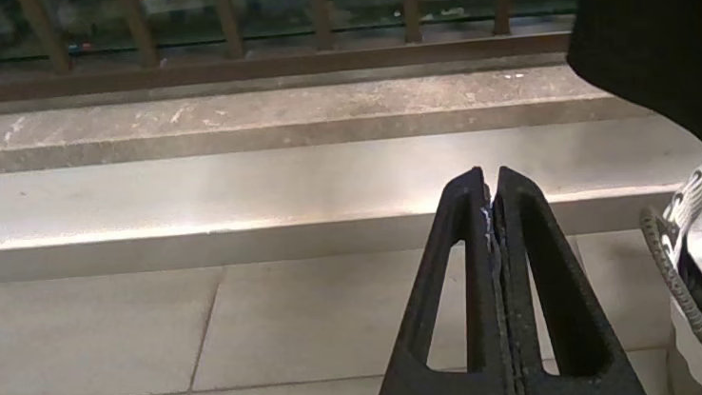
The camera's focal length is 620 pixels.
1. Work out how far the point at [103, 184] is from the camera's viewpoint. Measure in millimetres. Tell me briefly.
986 millimetres, roughly.
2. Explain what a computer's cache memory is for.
It keeps frequently used data close to the processor so it can be reached faster.
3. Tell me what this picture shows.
A black two-fingered gripper points over pale floor tiles toward a low stepped ledge with brown railing bars behind it.
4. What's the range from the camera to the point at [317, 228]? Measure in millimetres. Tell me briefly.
994 millimetres, roughly.
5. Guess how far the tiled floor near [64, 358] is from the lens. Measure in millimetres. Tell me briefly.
Depth: 986 millimetres.
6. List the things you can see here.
A black gripper, pale tiles, a stepped ledge, brown railing bars, a dark object and part of a white and grey item at the right edge.
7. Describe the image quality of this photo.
Slightly soft and grainy
